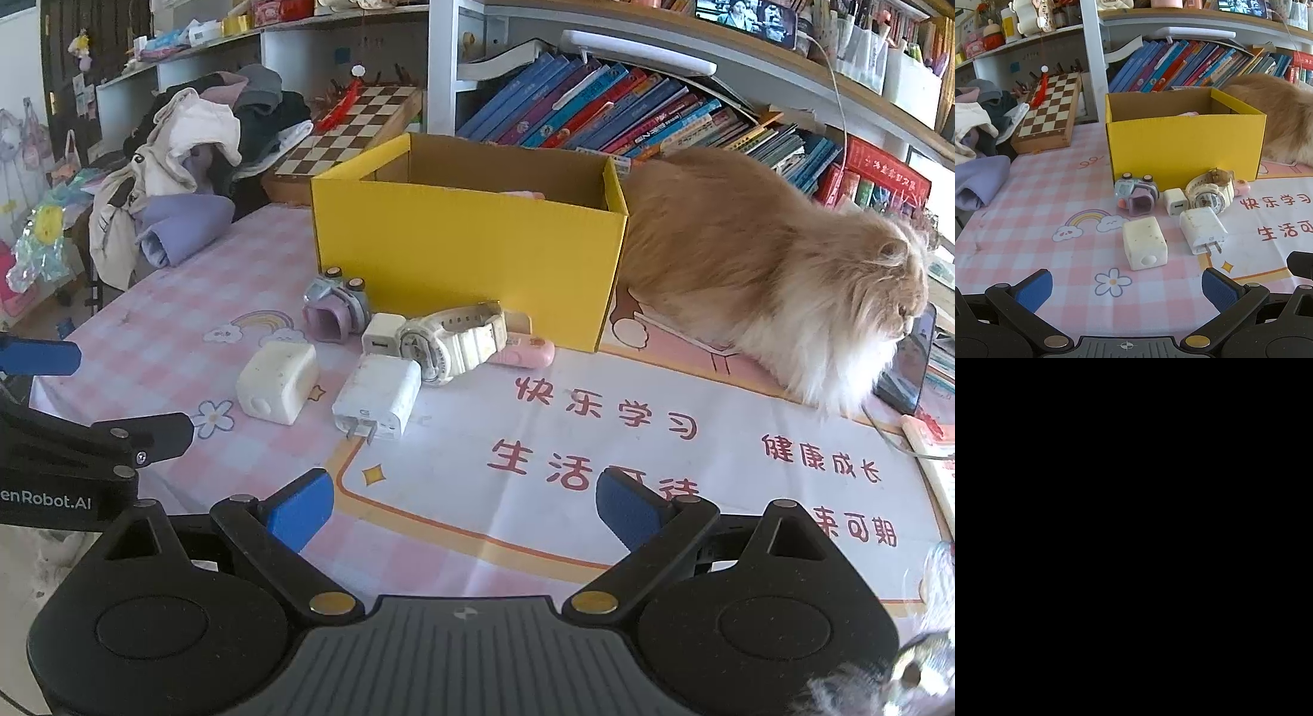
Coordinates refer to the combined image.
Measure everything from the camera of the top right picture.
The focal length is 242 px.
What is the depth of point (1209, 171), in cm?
34.6
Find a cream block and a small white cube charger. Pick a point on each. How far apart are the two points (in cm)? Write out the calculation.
Cream block: at (1144, 243), depth ≈ 24.8 cm
Small white cube charger: at (1175, 201), depth ≈ 30.8 cm
Gap in the image plane ≈ 6.4 cm
Depth gap = 30.8 - 24.8 = 6.0 cm
Straight-line distance = sqrt(gap in the image plane^2 + depth gap^2) = sqrt(6.4^2 + 6.0^2) = 8.8 cm
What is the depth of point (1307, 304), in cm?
6.9
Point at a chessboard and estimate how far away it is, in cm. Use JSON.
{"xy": [1050, 112], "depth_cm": 54.5}
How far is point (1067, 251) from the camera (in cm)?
29.0
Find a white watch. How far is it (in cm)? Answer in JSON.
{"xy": [1209, 191], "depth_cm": 28.5}
